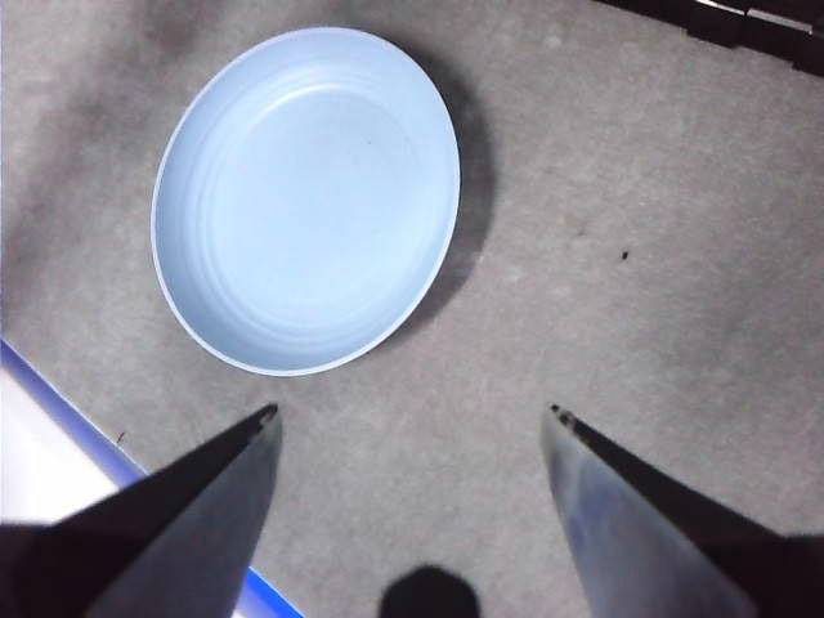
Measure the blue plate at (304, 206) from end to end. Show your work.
True span ~ 19.9 cm
Opposite edges: (226, 359), (385, 41)
Span in the image = sqrt((385 - 226)**2 + (359 - 41)**2) = 356 px
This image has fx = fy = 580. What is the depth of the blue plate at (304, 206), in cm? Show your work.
Depth = focal length * true span / span in the image = 580 * 19.9 / 356 = 32.4 cm
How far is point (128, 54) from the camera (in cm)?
42.0
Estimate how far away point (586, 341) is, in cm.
28.9
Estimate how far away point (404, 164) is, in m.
0.33
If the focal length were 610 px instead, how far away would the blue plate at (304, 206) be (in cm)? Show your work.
Depth = focal length * true span / span in the image = 610 * 19.9 / 356 = 34.1 cm
